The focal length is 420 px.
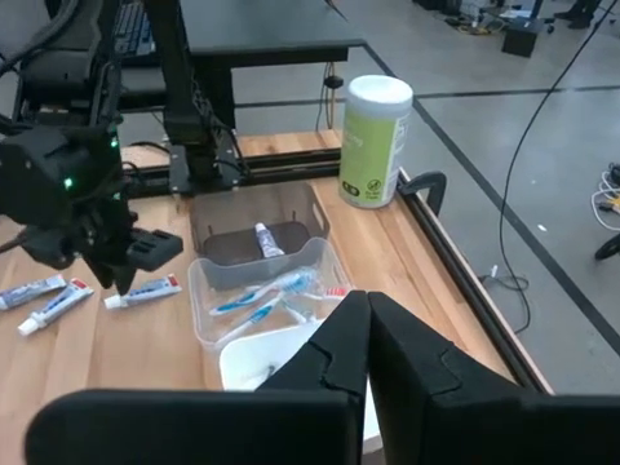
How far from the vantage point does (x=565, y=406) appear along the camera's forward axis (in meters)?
0.032

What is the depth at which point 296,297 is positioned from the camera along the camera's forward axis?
52.1 centimetres

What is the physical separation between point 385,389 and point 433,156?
221.0cm

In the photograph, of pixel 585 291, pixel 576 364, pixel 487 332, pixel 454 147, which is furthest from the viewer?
pixel 454 147

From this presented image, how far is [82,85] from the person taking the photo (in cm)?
37.5

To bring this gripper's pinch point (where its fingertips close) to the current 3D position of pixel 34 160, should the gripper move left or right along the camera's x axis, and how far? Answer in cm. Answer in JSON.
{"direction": "left", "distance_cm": 23.5}

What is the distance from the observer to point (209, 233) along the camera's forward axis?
2.167 feet

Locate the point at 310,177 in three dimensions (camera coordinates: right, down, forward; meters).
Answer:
(0.002, -0.100, 0.762)

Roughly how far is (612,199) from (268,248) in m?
1.921

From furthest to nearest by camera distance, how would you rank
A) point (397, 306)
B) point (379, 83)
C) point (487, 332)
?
point (379, 83) > point (487, 332) > point (397, 306)

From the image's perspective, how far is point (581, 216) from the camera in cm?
182.6

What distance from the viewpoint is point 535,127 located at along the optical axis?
2.383m

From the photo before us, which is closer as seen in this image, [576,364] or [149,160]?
[149,160]

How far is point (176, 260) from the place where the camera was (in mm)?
605

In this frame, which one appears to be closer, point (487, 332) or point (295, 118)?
point (487, 332)

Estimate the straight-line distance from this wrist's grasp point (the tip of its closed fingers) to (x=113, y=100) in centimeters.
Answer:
38.3

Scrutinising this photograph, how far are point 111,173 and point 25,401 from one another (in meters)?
0.264

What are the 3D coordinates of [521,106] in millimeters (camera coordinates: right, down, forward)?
(1346, -803, 2564)

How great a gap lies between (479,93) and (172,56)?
2.570 m

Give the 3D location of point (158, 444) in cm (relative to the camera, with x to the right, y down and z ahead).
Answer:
(-1.2, 1.7, 3.4)

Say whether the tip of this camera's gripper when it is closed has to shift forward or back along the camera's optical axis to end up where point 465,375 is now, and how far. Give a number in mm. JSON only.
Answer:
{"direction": "back", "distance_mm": 47}

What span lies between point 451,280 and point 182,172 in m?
0.484

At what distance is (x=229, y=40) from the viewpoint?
86.5 cm

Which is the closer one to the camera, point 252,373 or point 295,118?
point 252,373

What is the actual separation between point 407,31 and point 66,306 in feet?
11.910

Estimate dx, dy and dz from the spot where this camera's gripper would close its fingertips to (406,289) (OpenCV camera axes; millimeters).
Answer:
(119, 62, 471)

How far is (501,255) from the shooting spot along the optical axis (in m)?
1.650
